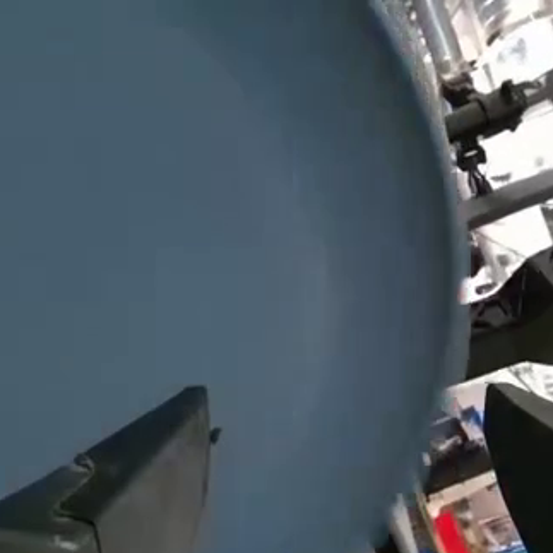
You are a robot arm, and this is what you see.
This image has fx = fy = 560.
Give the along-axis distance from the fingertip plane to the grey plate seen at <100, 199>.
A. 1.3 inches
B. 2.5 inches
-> B. 2.5 inches
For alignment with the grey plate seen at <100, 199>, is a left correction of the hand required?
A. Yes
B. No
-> A. Yes
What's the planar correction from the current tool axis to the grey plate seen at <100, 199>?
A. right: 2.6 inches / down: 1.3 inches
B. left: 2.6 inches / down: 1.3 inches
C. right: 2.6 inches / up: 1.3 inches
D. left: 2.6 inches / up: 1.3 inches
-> D. left: 2.6 inches / up: 1.3 inches
